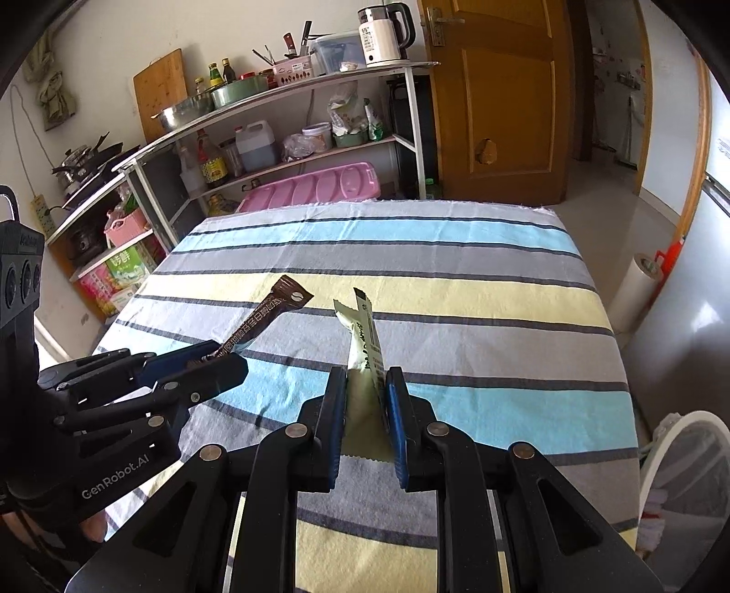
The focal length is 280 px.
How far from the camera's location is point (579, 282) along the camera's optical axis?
0.672 feet

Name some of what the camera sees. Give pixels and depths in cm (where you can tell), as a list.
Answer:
- brown sachet (269, 319): 15.5 cm
- pale green sachet (365, 351): 12.1 cm
- white mesh bin (685, 475)

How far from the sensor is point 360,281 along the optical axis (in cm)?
25.5

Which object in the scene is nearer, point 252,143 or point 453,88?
point 453,88

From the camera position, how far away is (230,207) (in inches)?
46.03

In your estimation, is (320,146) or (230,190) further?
(230,190)

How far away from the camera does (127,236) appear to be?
0.802 meters

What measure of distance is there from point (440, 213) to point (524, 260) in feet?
0.401

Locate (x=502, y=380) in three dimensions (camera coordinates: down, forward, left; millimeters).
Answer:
(48, 163, -91)

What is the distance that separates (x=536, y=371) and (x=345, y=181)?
92.2 centimetres

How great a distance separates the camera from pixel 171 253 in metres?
0.395

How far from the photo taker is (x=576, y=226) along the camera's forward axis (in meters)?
1.069

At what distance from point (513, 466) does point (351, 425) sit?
2.34 inches

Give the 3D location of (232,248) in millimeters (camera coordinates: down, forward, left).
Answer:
(-80, 350, 178)

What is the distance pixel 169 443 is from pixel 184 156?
1.300 m

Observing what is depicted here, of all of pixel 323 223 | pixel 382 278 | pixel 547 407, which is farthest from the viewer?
pixel 323 223

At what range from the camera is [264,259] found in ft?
1.026

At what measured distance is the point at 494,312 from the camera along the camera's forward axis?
0.665ft
